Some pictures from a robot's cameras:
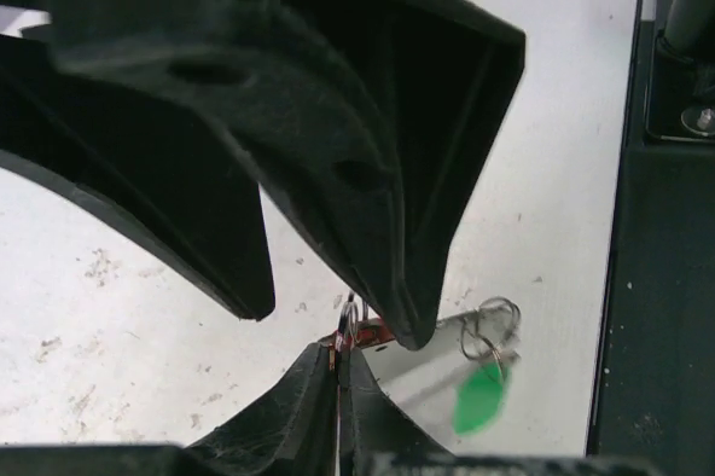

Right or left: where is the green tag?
right
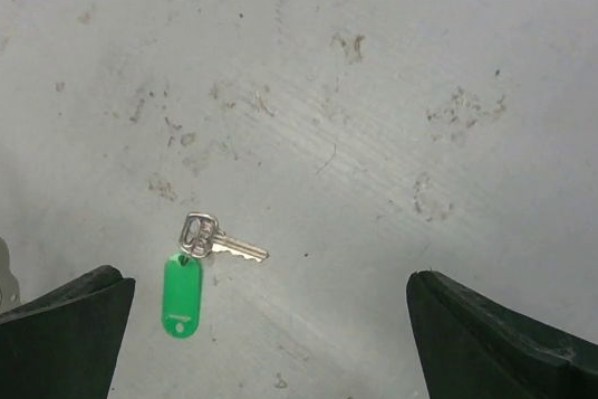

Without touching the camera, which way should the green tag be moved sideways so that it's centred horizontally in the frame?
right
